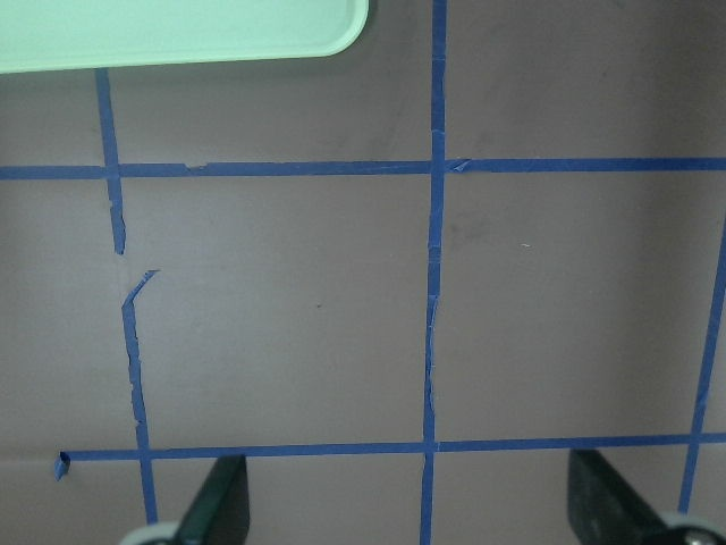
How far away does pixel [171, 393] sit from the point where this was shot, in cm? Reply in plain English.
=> Relative to the camera, pixel [171, 393] sits at a depth of 43.8 centimeters.
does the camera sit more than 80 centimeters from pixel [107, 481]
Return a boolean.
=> False
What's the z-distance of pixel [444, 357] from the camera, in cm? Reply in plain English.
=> Looking through the camera, pixel [444, 357] is about 43.9 centimeters away.
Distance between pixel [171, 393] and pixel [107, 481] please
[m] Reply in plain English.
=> The distance of pixel [171, 393] from pixel [107, 481] is about 0.105 meters.
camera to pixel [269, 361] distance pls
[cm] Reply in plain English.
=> Pixel [269, 361] has a depth from the camera of 43.4 centimeters.
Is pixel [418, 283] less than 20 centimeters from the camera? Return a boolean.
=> False
